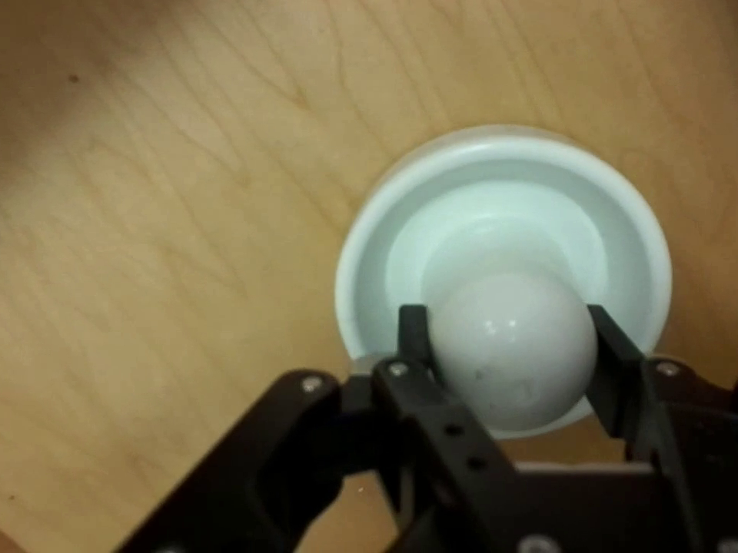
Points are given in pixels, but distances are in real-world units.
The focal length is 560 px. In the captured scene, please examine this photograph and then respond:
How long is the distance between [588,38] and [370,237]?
0.270 ft

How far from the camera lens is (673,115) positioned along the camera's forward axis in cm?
15.9

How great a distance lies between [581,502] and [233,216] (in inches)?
5.49

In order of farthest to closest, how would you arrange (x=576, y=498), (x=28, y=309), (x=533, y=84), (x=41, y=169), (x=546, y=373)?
1. (x=28, y=309)
2. (x=41, y=169)
3. (x=533, y=84)
4. (x=546, y=373)
5. (x=576, y=498)

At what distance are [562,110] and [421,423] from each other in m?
0.109

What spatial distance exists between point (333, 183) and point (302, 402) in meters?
0.088

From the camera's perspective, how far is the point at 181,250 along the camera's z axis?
7.73 inches

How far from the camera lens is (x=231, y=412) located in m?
0.223

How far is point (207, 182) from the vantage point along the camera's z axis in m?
0.185

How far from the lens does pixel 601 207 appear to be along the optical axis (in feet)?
0.526

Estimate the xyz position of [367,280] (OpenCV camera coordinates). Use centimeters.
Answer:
(0.0, 0.1, 17.5)

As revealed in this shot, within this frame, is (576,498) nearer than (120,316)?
Yes

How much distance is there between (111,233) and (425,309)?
0.372 feet

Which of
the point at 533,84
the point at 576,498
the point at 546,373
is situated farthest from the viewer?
the point at 533,84

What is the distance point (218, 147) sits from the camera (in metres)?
0.180

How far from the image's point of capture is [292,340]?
0.676ft

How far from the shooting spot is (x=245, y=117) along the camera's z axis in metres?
0.175

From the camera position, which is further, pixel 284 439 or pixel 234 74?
pixel 234 74

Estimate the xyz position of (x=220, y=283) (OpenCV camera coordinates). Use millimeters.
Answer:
(-52, 2, 200)

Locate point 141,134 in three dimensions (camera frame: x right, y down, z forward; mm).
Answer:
(-71, -45, 181)

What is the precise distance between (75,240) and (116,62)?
6.4 centimetres

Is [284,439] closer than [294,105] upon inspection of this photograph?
Yes

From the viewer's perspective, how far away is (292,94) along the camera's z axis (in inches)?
6.71
